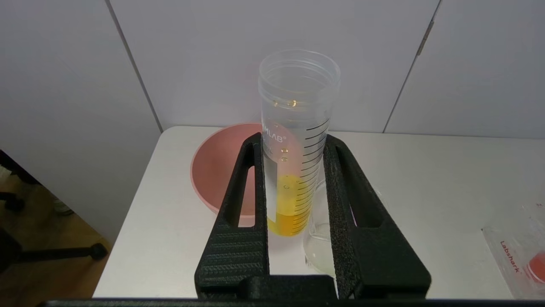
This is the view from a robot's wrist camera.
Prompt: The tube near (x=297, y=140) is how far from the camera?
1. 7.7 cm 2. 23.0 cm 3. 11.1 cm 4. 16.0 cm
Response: 3

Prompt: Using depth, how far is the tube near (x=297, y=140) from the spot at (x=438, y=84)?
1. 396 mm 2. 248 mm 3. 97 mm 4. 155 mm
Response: 1

